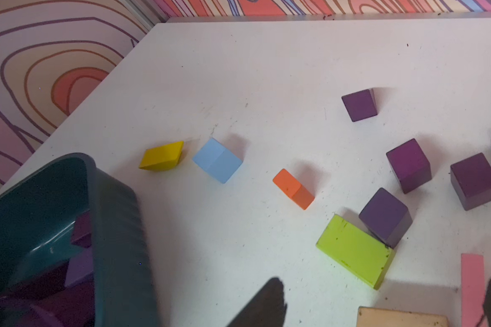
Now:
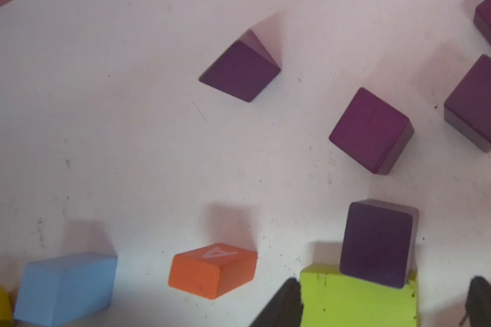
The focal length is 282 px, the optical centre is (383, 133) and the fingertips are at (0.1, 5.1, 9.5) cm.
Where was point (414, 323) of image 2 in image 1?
[380, 271]
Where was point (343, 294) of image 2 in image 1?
[351, 236]
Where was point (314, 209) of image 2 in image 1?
[356, 192]
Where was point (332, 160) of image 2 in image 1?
[380, 172]
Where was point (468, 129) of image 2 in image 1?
[458, 186]
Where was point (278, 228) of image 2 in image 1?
[332, 191]
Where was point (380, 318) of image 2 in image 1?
[363, 258]
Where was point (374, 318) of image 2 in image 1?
[360, 256]
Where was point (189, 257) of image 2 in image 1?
[288, 173]
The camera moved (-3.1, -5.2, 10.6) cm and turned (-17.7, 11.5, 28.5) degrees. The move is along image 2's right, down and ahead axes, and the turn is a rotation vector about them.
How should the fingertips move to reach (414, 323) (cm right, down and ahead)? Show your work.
Same point in image 1: (380, 271)
Lens distortion: small
With the camera's turn undone = (380, 271) rotated by (17.7, -11.5, -28.5) degrees = (368, 177)
Parallax in y = 177 - 323 = -146 px
Pixels from centre = 177 - 133 = 44 px
Depth = (focal length * move down - pixels from centre * move ahead) / parallax = (282 * (-5.2) - 44 * 10.6) / (-146) = (-1466.4 - 466.4) / (-146) = -1932.8 / (-146) = 13.2 cm
Right of the camera ~ 1.5 cm
Down from the camera ~ 8.3 cm
From the fingertips = (right, down, depth) - fingertips = (1.5, 8.3, 13.2) - (0.1, 5.1, 9.5) = (1.4, 3.2, 3.7) cm
Is that point where the fingertips would close? no
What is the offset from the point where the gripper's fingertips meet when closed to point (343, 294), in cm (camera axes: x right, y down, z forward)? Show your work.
Same point in image 1: (351, 236)
Lens distortion: small
With the camera's turn undone = (351, 236) rotated by (17.7, -11.5, -28.5) degrees = (329, 165)
Parallax in y = 165 - 294 = -129 px
Pixels from centre = 165 - 133 = 32 px
Depth = (focal length * move down - pixels from centre * move ahead) / parallax = (282 * (-5.2) - 32 * 10.6) / (-129) = (-1466.4 - 339.2) / (-129) = -1805.6 / (-129) = 14.0 cm
Right of the camera ~ -2.0 cm
Down from the camera ~ 7.5 cm
From the fingertips = (right, down, depth) - fingertips = (-2.0, 7.5, 14.0) - (0.1, 5.1, 9.5) = (-2.1, 2.4, 4.5) cm
Is that point where the fingertips would close? no
